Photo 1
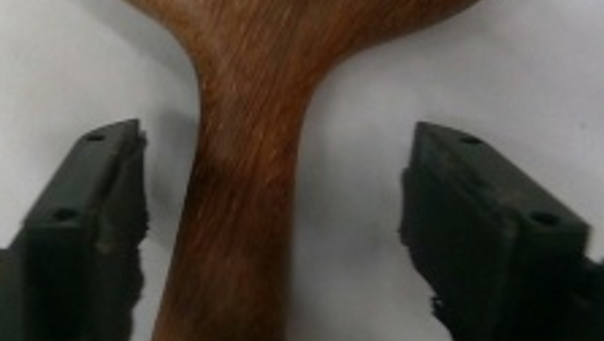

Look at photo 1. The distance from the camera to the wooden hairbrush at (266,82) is 0.080 metres.
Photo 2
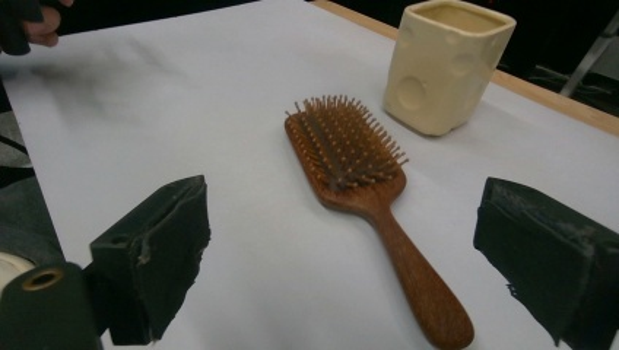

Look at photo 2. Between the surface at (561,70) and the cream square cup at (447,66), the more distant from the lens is the surface at (561,70).
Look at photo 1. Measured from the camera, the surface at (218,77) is 0.079 metres away.
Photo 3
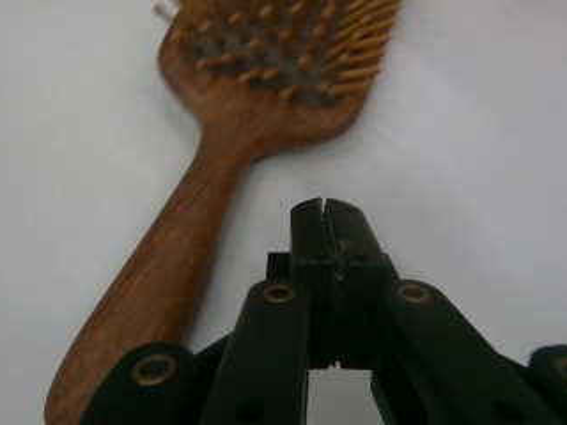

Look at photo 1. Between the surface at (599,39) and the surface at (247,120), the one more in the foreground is the surface at (247,120).
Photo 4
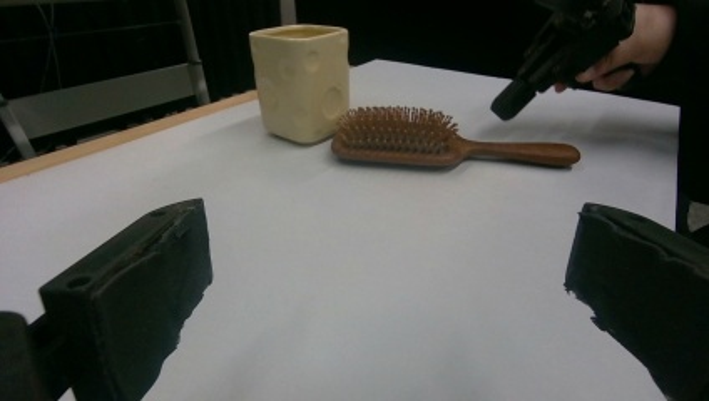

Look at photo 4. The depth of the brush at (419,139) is 0.345 metres.
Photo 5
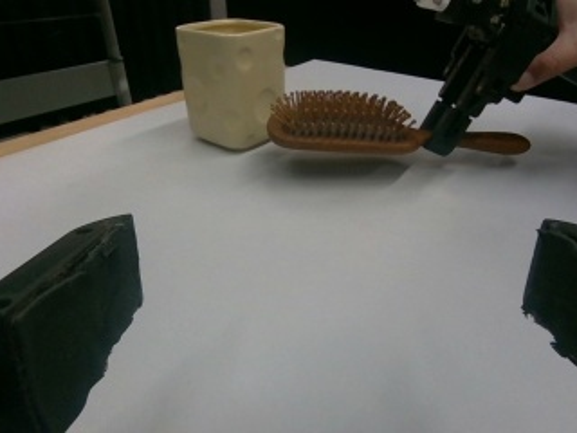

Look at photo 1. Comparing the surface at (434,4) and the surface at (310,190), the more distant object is the surface at (310,190).
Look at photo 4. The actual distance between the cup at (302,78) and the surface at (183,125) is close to 0.198 metres.
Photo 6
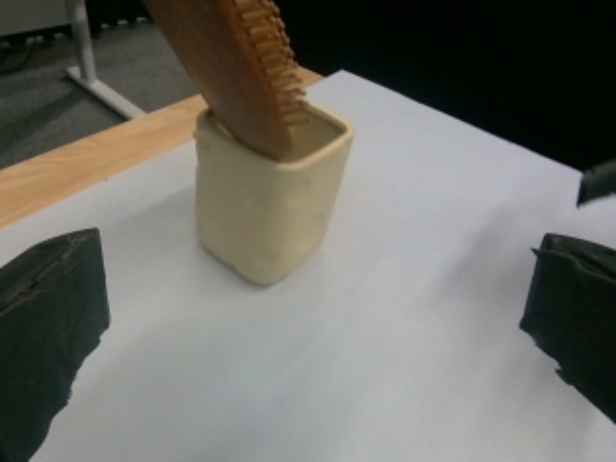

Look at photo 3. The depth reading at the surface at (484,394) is 0.049 metres.
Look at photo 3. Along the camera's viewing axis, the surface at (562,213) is 0.153 metres out.
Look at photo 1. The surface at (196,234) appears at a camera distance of 0.083 metres.
